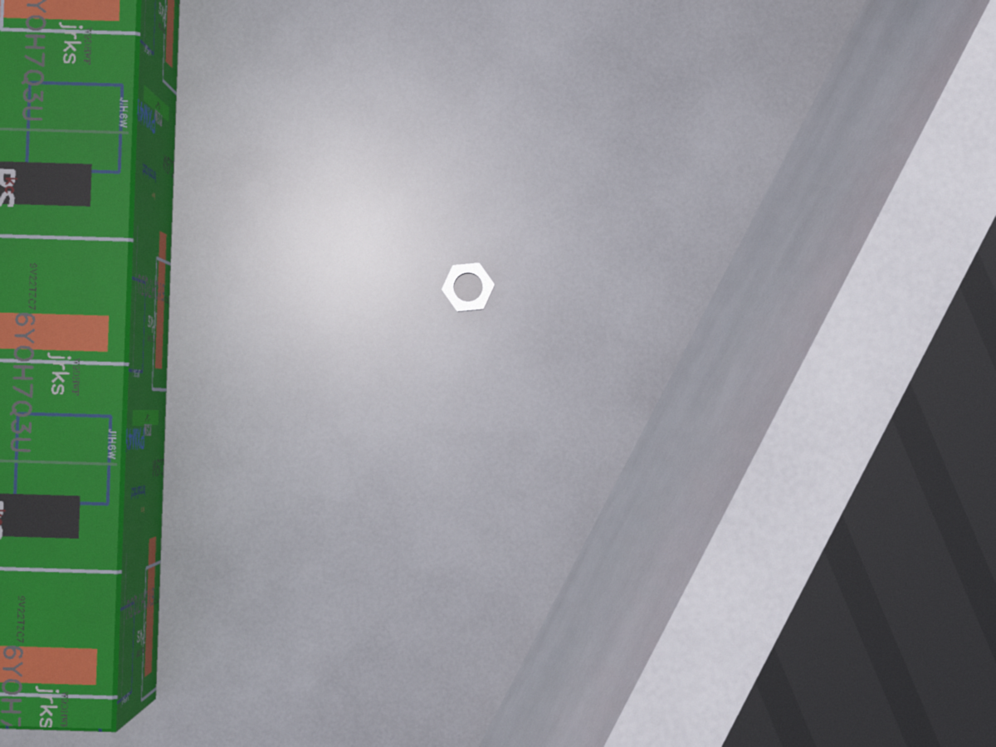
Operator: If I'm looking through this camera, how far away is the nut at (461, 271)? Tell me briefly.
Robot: 36.7 centimetres or so.
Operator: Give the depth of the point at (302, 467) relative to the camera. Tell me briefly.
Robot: Somewhere near 37.1 centimetres.
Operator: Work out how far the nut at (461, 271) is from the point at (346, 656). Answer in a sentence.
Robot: It's about 8.6 centimetres.
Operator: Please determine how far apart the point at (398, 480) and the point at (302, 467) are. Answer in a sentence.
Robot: It's about 2.1 centimetres.
